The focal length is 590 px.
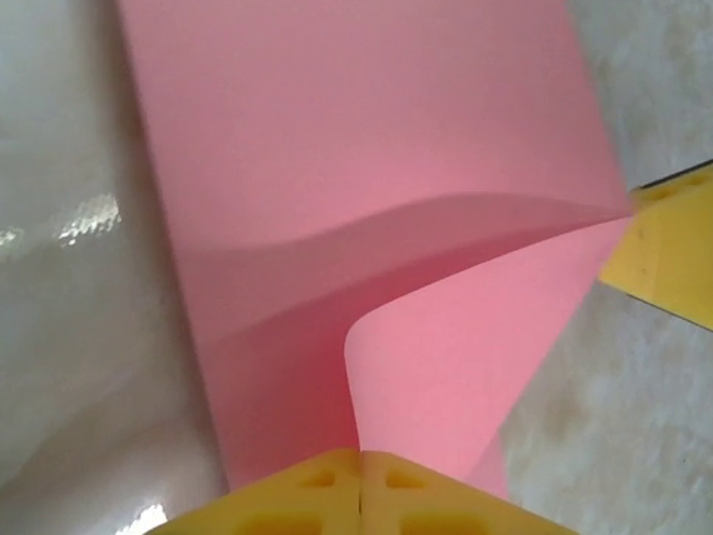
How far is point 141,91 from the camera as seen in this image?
10.8cm

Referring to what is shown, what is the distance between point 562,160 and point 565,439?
0.100 metres

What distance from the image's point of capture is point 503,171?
0.607 ft

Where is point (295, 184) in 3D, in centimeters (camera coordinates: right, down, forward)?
(-1.4, -1.9, 13.3)

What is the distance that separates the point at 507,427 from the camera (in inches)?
7.25

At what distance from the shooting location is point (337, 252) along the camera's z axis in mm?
140

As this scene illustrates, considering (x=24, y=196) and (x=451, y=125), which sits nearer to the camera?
(x=24, y=196)

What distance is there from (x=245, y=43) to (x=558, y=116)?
0.417 ft

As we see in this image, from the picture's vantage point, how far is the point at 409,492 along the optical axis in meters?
0.075

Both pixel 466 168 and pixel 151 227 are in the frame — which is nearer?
pixel 151 227

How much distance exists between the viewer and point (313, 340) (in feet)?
0.438

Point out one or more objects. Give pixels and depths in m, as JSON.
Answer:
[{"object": "paper", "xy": [366, 100], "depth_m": 0.149}]

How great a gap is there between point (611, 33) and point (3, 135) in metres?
0.228

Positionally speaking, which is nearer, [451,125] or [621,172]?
[451,125]

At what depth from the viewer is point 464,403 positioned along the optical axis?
0.168 metres

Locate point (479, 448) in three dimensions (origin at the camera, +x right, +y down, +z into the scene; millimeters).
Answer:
(37, 54, 173)

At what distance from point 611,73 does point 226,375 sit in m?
0.202

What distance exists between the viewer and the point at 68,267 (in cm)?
9.9
